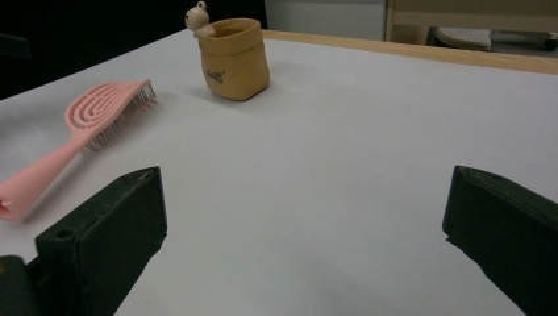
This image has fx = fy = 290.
Input: How far does the spot at pixel x=506, y=271 lie from the point of view of this shot in centimetres? Number only.
Output: 7.1
Input: Length of the straight line joining the spot at pixel x=125, y=45 and the spot at pixel x=288, y=269 in centimetres? Number only.
Output: 110.6
Input: What distance separates the spot at pixel x=286, y=13 from the spot at pixel x=509, y=23 in centimetres? Number only.
Output: 102.0
Input: Say whether the spot at pixel x=286, y=13 sits closer to the lens than the spot at pixel x=125, y=45 does.
Output: no
Input: Camera-to-spot at pixel x=165, y=66 range in centimetres? Number only.
Output: 49.4
Input: What is the depth value of the spot at pixel x=509, y=23 in centimetres? Number only.
Output: 110.4
Input: In this picture, how far from the camera is the spot at pixel x=288, y=269 in centimetres? Number only.
Output: 17.1
